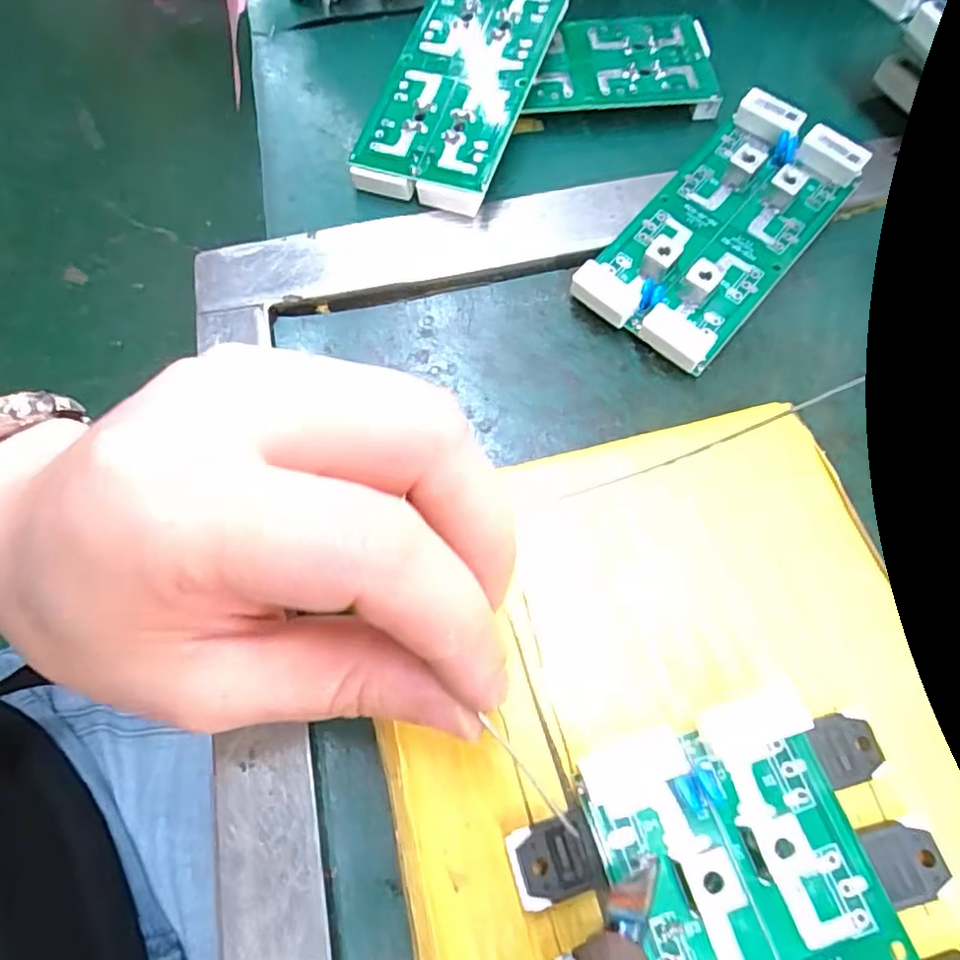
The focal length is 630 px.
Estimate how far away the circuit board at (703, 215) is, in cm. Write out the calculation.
Endpoints: (802, 110), (616, 328)
Actual size ≈ 9.8 cm
Apparent size = √((802 − 616)² + (328 − 110)²) = 287 px
Distance = focal length × actual size ÷ apparent size = 630 × 9.8 ÷ 287 = 21.5 cm
